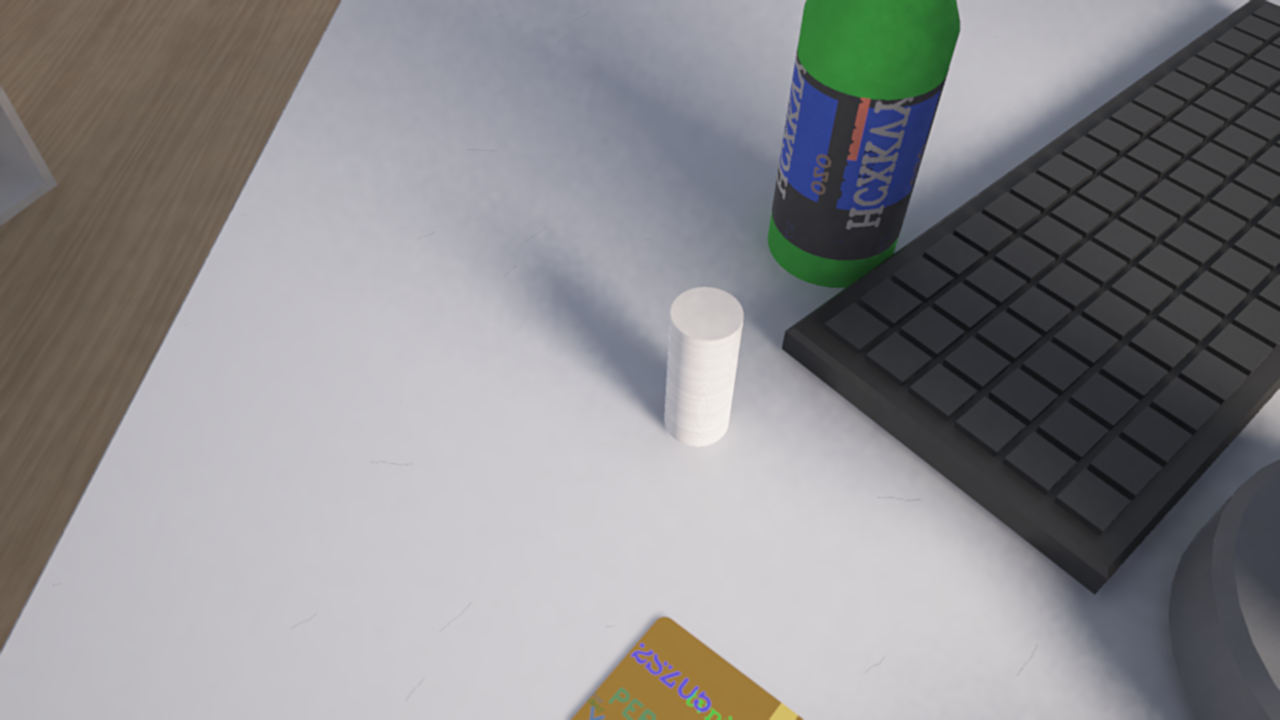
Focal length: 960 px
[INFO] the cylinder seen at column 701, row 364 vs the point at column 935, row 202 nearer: The cylinder seen at column 701, row 364.
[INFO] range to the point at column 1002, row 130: 17.5 in.
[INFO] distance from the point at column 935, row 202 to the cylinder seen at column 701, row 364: 6.8 in.
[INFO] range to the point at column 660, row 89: 18.1 in.
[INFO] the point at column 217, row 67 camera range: 69.9 in.
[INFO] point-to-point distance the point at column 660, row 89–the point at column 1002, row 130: 6.3 in.
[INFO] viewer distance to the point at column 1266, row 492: 10.9 in.
